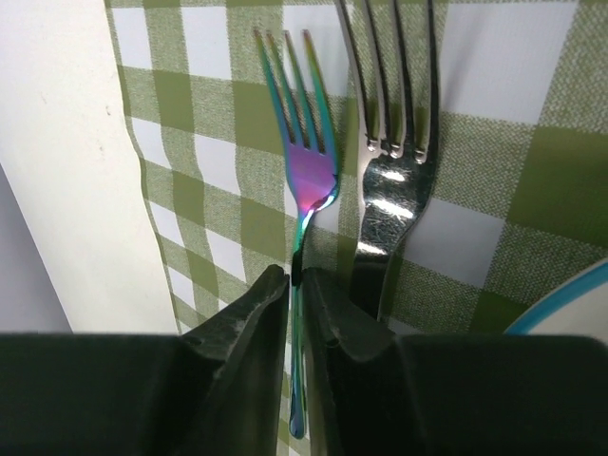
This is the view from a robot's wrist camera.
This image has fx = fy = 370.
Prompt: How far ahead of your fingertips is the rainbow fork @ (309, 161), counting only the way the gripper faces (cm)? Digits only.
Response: 1.4

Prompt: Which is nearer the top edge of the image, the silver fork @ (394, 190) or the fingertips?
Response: the silver fork @ (394, 190)

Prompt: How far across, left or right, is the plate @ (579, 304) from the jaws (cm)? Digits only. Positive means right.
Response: 6.2

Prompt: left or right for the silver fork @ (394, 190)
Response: right

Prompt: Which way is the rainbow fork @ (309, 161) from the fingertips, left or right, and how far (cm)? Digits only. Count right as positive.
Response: 0.5

